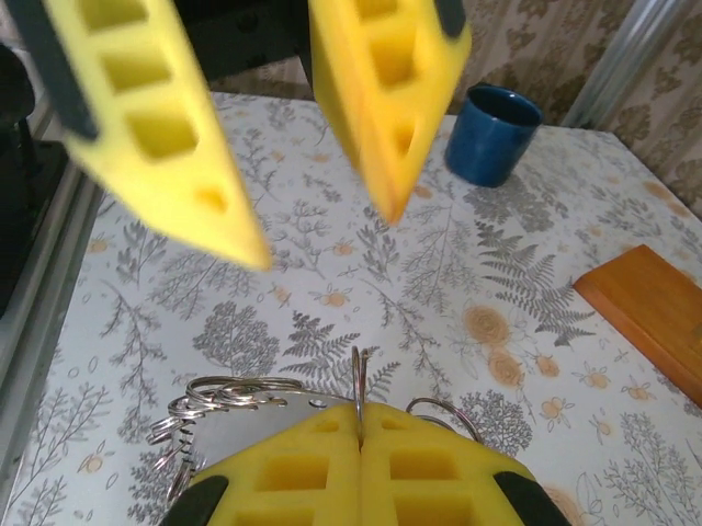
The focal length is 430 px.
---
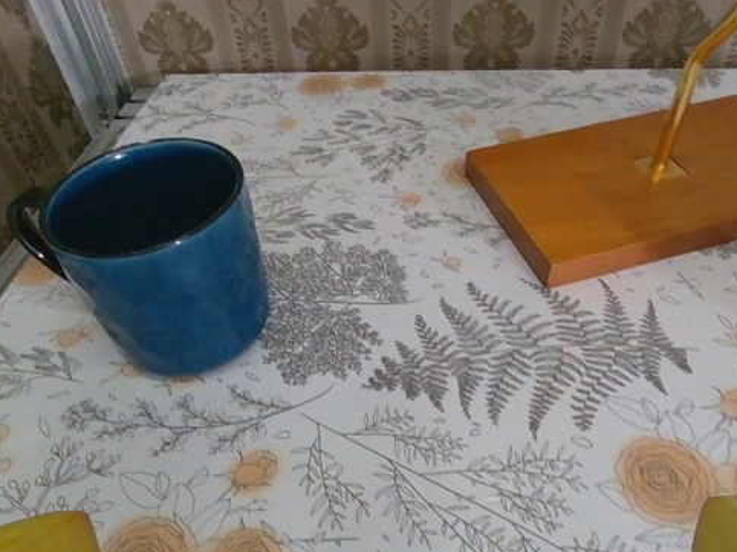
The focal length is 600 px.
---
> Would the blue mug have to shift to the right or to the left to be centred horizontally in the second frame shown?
Right.
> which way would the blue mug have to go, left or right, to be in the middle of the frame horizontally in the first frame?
Left.
